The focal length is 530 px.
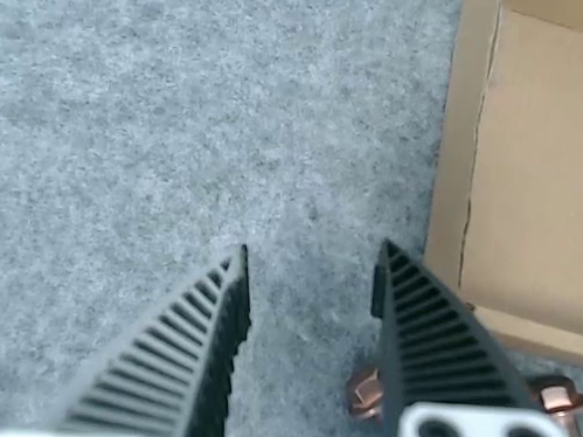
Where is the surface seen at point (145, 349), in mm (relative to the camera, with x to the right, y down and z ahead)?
(-26, 23, 96)

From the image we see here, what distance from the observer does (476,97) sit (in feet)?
0.567

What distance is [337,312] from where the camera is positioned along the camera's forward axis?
18.0cm

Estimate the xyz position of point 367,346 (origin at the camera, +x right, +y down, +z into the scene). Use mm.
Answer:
(26, 43, 179)

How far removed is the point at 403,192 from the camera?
0.639 ft

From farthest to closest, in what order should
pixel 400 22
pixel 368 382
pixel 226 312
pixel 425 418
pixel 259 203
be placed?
1. pixel 400 22
2. pixel 259 203
3. pixel 368 382
4. pixel 226 312
5. pixel 425 418

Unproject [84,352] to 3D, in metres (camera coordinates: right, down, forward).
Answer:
(-0.064, 0.041, 0.166)

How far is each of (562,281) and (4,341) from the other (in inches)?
7.52

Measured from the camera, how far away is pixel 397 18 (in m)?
0.214

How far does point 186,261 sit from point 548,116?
15.4cm

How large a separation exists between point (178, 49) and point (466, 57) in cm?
10.8

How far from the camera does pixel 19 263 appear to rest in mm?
169

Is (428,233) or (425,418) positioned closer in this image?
(425,418)

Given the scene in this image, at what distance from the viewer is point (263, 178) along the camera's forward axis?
0.188m

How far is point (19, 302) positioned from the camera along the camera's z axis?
16.7cm

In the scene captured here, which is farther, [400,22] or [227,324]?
[400,22]

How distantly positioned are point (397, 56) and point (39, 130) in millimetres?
136

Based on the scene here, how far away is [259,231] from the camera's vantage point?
0.183 m

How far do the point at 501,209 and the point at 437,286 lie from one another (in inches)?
3.96

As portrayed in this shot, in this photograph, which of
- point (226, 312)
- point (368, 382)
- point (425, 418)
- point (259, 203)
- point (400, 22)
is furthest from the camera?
point (400, 22)

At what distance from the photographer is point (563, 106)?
0.698 feet

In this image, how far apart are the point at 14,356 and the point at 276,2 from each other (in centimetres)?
15.5

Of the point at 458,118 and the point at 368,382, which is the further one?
the point at 458,118
